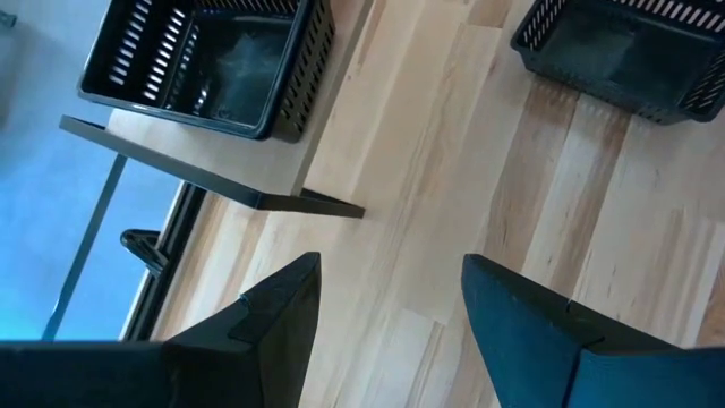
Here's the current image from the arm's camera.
How far vertically does the black basket at (210,64) sit from the gripper's forward line, in the gripper's own frame, in cm? Answer: up: 6.3 centimeters
Is the black basket at (210,64) left or right of the gripper, and by how much, in cm? Answer: left: 12.9 centimeters
What's the approach-axis offset to the black basket at (210,64) from the fingertips, in cm? Answer: 20.2 centimeters
